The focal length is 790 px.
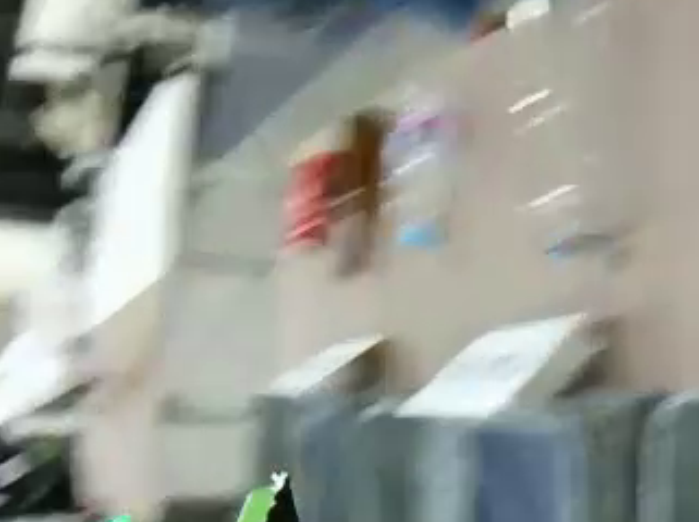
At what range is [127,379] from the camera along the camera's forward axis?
2.24 metres

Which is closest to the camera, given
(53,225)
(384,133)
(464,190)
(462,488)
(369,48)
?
(462,488)

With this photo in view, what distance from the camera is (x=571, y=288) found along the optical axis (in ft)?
2.03

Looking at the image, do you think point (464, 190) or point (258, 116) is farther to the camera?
point (258, 116)

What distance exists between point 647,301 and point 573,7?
0.897 ft

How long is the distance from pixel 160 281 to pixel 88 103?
3.35 metres

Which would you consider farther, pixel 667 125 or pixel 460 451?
pixel 460 451

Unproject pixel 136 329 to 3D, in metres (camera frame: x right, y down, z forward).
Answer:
(-0.606, 0.186, 2.193)

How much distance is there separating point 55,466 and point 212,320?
166.2 cm

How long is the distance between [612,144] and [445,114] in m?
0.26

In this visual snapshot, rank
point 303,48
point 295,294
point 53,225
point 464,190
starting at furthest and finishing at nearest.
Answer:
point 53,225 > point 303,48 > point 295,294 > point 464,190

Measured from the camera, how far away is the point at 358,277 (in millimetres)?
968

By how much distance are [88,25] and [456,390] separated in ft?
16.59

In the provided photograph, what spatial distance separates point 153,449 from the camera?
1.95 metres

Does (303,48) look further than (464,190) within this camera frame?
Yes

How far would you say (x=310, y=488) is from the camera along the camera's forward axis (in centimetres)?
92.7

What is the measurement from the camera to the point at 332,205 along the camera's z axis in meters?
1.03

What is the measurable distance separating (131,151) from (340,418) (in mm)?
1928

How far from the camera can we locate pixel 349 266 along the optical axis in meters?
0.99

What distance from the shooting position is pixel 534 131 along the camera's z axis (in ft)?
2.25

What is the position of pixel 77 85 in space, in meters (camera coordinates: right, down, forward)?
(-1.806, -1.144, 4.951)

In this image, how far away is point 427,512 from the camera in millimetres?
704

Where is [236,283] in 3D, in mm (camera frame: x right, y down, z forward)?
(-366, 71, 2549)
